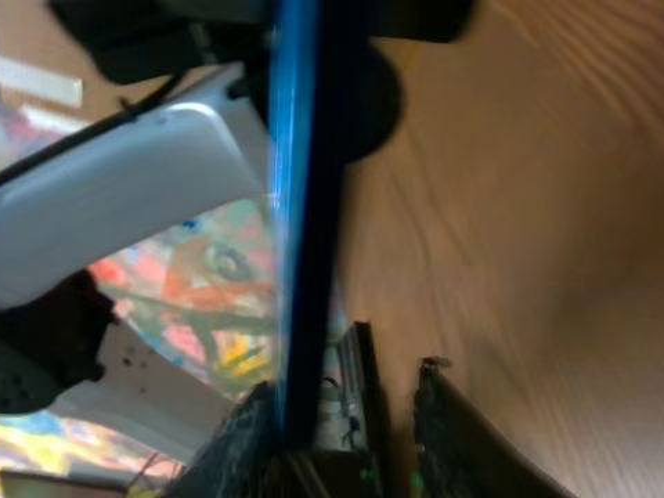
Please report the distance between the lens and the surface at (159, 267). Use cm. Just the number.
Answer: 103.1
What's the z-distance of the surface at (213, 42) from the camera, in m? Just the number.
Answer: 0.189
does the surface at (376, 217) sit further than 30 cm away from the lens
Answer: Yes
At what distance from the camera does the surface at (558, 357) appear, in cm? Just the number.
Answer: 33.0
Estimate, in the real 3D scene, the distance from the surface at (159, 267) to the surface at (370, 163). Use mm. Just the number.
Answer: 566
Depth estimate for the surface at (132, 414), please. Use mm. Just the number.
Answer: 321
